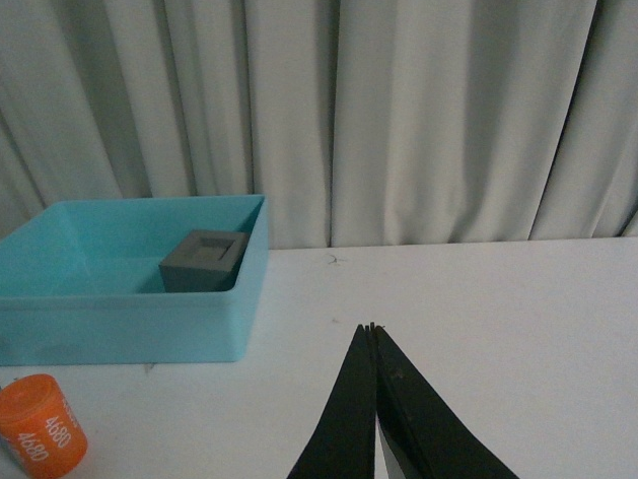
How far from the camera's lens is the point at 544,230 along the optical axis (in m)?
0.647

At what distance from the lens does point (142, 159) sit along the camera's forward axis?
0.592 meters

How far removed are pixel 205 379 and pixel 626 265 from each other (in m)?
0.607

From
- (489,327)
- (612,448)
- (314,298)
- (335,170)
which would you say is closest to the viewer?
(612,448)

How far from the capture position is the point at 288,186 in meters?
0.601

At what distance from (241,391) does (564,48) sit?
0.551m

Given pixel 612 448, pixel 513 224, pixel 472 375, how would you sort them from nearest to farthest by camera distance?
pixel 612 448, pixel 472 375, pixel 513 224

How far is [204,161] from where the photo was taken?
574 millimetres

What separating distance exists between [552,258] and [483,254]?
0.102 m

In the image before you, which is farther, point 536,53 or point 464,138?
point 464,138

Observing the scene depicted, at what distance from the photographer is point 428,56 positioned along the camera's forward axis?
0.507 m

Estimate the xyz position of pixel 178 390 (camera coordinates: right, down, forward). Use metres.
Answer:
(-0.148, 0.158, 0.421)

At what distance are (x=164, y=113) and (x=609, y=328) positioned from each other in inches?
24.48

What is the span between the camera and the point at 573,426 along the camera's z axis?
37.1cm

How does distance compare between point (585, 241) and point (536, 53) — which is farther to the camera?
point (585, 241)

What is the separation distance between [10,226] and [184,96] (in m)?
0.370

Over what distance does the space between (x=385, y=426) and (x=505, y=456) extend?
13.50 inches

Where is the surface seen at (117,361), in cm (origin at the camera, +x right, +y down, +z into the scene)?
(-22.7, 13.7, 45.0)

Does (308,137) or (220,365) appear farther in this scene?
(308,137)

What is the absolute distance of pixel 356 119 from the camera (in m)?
0.538

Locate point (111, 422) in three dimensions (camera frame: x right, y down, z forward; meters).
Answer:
(-0.203, 0.179, 0.391)

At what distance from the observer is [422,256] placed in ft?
2.062

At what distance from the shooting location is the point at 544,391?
0.406 m
